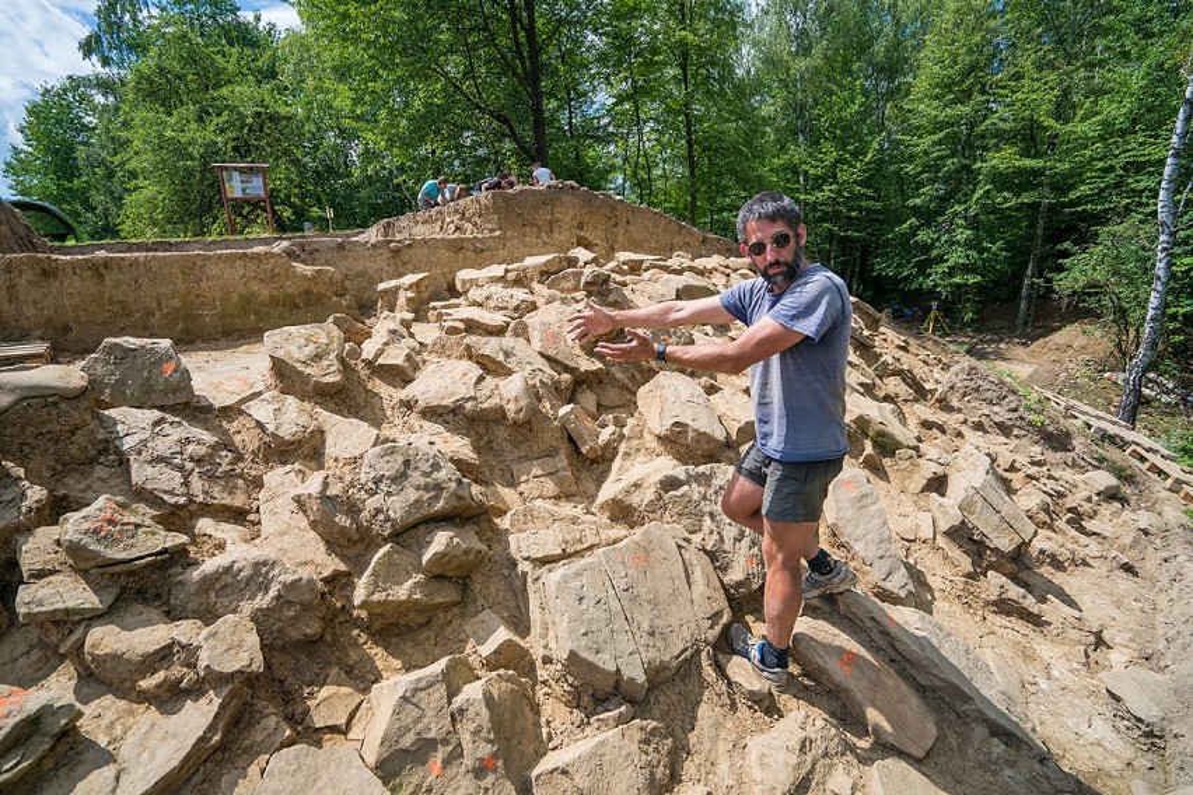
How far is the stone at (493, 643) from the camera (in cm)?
232.0
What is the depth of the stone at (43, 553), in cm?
210.9
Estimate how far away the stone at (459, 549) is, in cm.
245.7
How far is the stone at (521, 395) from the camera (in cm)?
338.7
